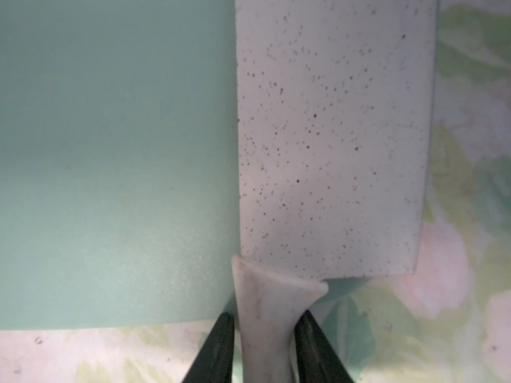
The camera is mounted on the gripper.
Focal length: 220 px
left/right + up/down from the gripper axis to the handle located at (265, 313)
left by 0.1 inches and up by 0.6 inches
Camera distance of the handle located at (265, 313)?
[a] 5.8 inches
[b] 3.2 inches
[b] 3.2 inches
